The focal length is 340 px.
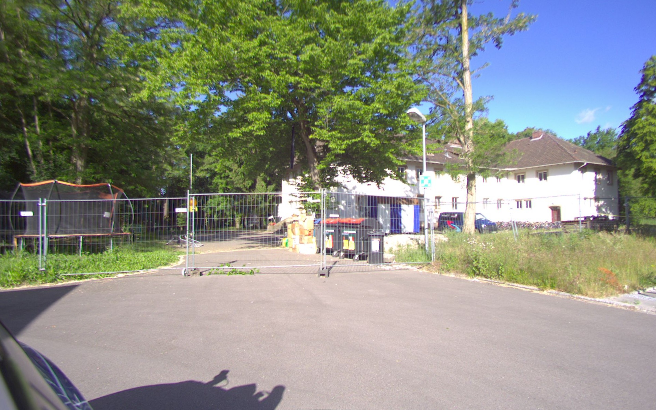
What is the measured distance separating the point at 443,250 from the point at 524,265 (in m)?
3.98

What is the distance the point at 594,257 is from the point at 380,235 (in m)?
5.23

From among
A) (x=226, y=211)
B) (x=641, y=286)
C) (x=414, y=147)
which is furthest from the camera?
(x=226, y=211)

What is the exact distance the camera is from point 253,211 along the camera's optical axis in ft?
137

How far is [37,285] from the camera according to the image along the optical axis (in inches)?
309

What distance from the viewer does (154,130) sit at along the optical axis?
2314 cm

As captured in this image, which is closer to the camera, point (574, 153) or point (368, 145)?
point (368, 145)

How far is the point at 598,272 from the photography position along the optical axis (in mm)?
7257

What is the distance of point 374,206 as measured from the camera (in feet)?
71.4

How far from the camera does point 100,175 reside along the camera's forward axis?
2125 centimetres

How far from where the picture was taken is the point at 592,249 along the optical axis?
28.5 ft

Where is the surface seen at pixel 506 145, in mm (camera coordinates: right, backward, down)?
(9010, -16761, -2790)

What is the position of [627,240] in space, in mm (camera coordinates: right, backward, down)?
(8187, -9152, 957)

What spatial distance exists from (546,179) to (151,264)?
47080 mm

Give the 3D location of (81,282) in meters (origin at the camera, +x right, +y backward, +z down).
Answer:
(-5.86, -8.27, 1.85)

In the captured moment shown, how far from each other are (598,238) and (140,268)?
1317 cm

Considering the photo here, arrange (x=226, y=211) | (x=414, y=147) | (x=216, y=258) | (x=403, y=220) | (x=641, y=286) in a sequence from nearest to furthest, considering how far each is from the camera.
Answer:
(x=641, y=286), (x=216, y=258), (x=414, y=147), (x=403, y=220), (x=226, y=211)

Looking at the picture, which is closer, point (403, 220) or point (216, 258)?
point (216, 258)

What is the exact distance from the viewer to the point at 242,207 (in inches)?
1574

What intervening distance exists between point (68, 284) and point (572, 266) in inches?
443

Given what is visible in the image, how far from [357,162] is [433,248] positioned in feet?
21.7

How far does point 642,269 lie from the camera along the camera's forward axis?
24.2ft

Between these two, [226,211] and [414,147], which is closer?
[414,147]
